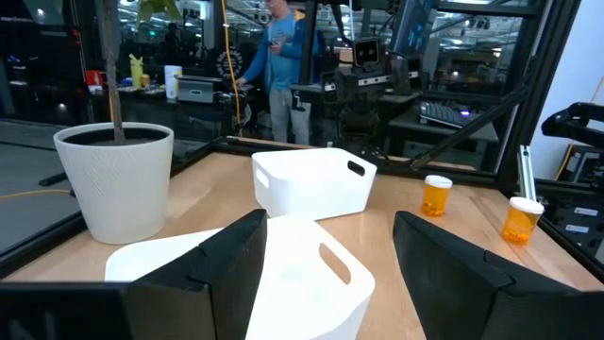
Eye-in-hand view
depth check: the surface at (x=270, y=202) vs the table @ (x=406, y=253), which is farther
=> The surface at (x=270, y=202) sits farther back.
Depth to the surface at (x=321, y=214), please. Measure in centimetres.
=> Estimated at 49.2 centimetres.
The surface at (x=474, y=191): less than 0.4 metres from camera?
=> No
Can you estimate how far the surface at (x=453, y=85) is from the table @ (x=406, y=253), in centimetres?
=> Best guess: 326.6 centimetres.
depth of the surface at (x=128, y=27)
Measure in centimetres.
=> Maybe 284.0 centimetres.
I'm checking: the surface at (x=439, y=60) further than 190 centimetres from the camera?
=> Yes
